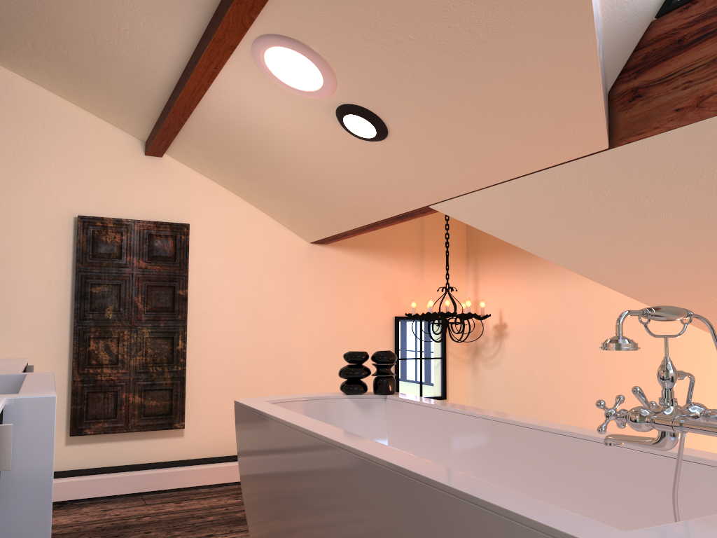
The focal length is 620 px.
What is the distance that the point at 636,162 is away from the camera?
1.98m

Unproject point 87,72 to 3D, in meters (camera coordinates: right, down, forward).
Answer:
(-1.41, -1.15, 3.24)

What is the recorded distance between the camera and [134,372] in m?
3.73

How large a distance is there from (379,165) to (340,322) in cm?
176

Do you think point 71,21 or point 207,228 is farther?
point 207,228

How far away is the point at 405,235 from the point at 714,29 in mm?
3041

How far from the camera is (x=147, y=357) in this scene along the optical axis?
148 inches

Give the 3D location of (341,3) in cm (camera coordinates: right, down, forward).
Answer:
(-6, -93, 199)

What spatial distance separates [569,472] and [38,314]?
3019mm

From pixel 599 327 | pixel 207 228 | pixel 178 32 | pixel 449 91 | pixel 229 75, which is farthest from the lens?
pixel 207 228

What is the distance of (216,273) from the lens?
4030 millimetres

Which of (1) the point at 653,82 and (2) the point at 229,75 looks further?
(2) the point at 229,75

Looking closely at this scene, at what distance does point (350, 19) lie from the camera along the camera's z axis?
2041mm

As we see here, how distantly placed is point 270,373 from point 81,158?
1.78 m

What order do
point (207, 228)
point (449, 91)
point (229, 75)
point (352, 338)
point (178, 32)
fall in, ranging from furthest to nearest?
1. point (352, 338)
2. point (207, 228)
3. point (229, 75)
4. point (178, 32)
5. point (449, 91)

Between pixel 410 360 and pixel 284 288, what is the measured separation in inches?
44.2

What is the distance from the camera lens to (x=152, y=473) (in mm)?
3587

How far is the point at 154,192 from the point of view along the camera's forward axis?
3894 millimetres

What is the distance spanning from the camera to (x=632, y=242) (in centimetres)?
219

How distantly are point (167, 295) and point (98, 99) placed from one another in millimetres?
1189

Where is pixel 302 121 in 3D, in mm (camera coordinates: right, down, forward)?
(-256, -781, 2813)

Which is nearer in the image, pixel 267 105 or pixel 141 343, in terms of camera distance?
pixel 267 105

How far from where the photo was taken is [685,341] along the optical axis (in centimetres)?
322
